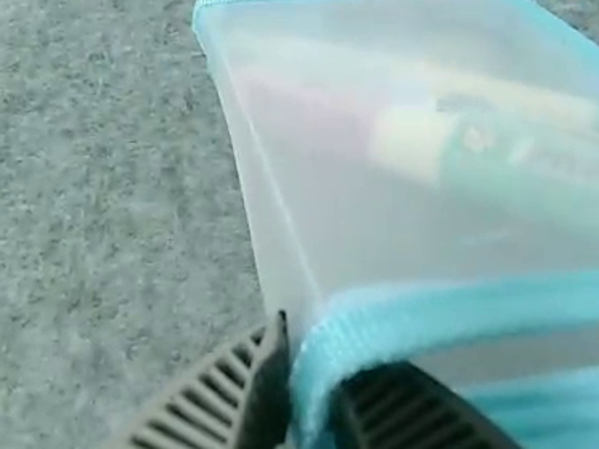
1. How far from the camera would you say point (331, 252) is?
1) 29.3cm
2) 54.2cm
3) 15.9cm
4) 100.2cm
3
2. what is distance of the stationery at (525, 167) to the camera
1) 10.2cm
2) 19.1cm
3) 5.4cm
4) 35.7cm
2
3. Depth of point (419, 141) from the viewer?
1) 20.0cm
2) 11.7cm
1
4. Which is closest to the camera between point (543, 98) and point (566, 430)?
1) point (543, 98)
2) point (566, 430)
2
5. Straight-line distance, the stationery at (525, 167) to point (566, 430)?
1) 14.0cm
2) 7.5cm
2
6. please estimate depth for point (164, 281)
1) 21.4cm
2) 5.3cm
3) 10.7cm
1
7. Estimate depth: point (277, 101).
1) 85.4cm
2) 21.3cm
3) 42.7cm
2
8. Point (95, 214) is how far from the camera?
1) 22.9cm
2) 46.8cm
1
